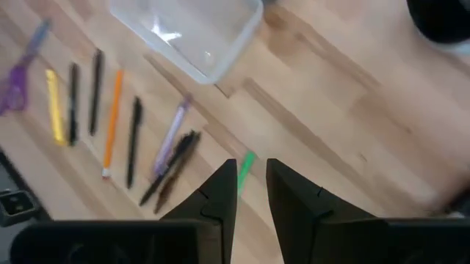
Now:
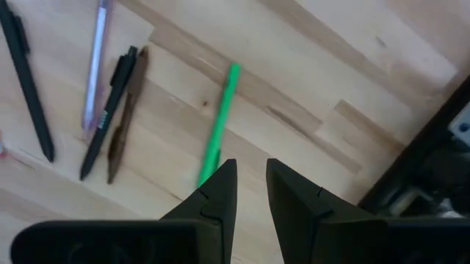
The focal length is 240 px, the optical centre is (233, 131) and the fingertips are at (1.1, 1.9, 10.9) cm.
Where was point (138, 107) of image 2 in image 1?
[186, 168]
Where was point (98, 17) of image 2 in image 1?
[177, 111]
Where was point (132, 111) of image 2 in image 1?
[182, 169]
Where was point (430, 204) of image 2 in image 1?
out of view
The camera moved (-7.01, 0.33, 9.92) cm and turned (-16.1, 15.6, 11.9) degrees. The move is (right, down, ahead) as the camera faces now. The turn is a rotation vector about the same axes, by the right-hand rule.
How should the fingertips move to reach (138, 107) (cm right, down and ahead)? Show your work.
In image 1: (186, 168)
Lens distortion: small
Without the rotation = (186, 168) rotated by (16.1, -15.6, -11.9) degrees = (116, 117)
Disparity in x = 116 - 138 = -22 px
Pixels from centre = 116 - 233 = -117 px
Depth = (focal length * move right - pixels from centre * move ahead) / disparity = (240 * (-7.01) - (-117) * 9.92) / (-22) = (-1682.4 - (-1160.64)) / (-22) = -521.76 / (-22) = 23.7 cm
Right of the camera = (x - centre x) * depth / focal length = (138 - 233) * 23.7 / 240 = -9.4 cm
Down from the camera = (y - centre y) * depth / focal length = (107 - 131) * 23.7 / 240 = -2.4 cm
From the fingertips = (right, down, depth) - fingertips = (-9.4, -2.4, 23.7) - (1.1, 1.9, 10.9) = (-10.5, -4.3, 12.8) cm
If I closed now, would that point be between the fingertips? no
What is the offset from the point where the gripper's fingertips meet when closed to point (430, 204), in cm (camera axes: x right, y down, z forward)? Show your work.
In image 1: out of view, so can't triangulate
Estimated depth ~ 24.9 cm
Right of the camera ~ 20.7 cm
Down from the camera ~ 7.8 cm
From the fingertips = (right, down, depth) - fingertips = (20.7, 7.8, 24.9) - (1.1, 1.9, 10.9) = (19.6, 5.9, 14.0) cm
If I closed now, would that point be between the fingertips? no
